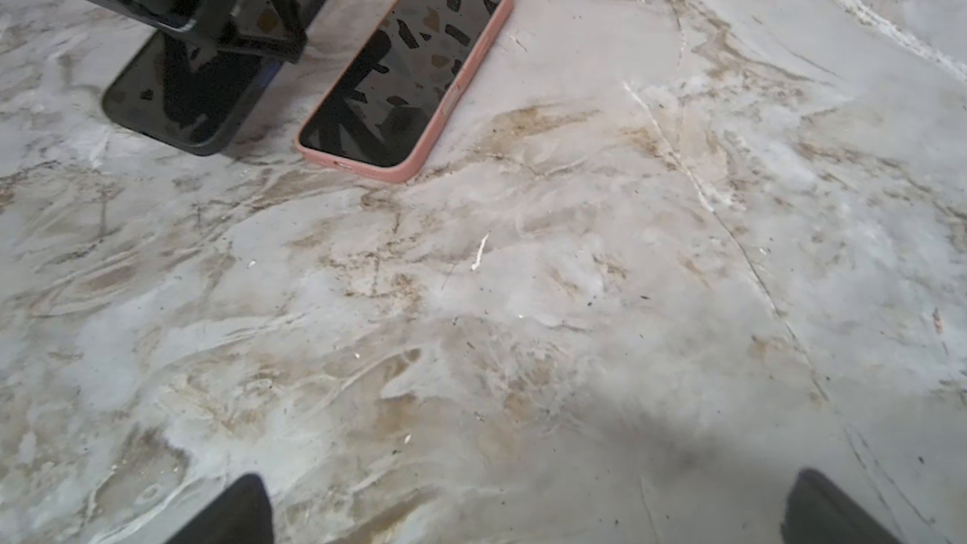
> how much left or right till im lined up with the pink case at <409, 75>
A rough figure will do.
65 mm to the left.
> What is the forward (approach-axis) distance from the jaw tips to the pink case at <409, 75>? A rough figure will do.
230 mm.
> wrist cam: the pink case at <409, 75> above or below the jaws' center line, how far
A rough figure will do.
13 mm up.
